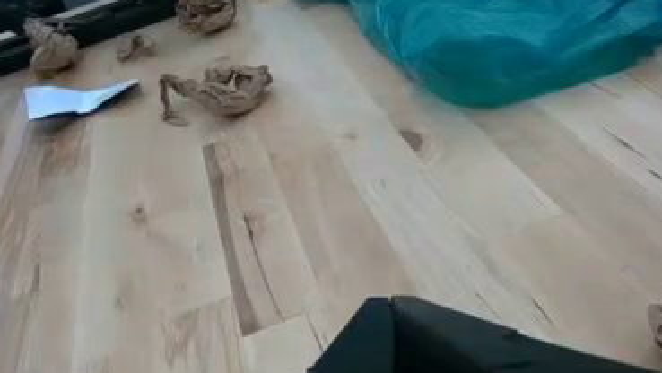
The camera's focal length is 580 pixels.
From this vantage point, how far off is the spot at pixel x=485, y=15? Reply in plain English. It's 0.475 meters away.
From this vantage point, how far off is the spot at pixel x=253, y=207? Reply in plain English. It's 0.370 meters away.
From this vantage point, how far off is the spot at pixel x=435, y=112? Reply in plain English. It's 0.406 meters away.
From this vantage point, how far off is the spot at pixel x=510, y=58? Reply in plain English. It's 0.391 meters away.
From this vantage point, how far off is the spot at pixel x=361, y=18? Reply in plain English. It's 0.538 meters away.
